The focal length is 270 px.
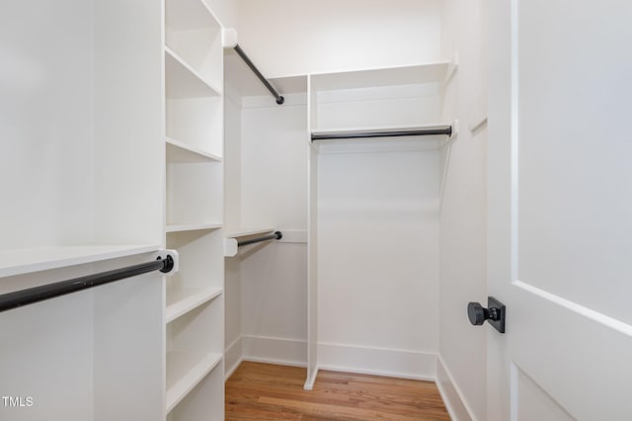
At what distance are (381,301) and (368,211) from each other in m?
0.67

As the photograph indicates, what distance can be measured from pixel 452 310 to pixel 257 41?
2.37 metres

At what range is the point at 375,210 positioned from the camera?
1.99 m

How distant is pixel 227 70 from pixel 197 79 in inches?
27.4

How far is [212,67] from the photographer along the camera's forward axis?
137 centimetres

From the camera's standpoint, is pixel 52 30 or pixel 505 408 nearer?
pixel 505 408

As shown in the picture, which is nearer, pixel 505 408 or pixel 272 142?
pixel 505 408

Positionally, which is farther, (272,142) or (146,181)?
(272,142)

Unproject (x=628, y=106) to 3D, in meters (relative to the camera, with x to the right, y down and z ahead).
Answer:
(0.43, -0.14, 0.37)

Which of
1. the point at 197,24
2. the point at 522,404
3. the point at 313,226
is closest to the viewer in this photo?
the point at 522,404

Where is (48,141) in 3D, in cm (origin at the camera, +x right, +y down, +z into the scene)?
(-87, -22, 88)

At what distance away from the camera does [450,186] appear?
5.31ft

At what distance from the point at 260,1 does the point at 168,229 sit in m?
2.04

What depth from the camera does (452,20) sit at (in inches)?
62.7

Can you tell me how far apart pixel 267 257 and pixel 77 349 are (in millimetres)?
1274

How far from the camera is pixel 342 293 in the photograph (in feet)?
6.66

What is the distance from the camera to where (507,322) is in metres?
0.64

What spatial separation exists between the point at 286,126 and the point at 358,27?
0.89 metres

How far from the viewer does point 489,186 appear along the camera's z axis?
74cm

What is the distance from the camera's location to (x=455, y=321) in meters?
1.52

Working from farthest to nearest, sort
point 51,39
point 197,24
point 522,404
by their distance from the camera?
point 197,24
point 51,39
point 522,404

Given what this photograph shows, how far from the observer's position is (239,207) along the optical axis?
214 cm

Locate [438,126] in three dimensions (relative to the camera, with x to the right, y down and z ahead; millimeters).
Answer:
(720, -489, 1575)
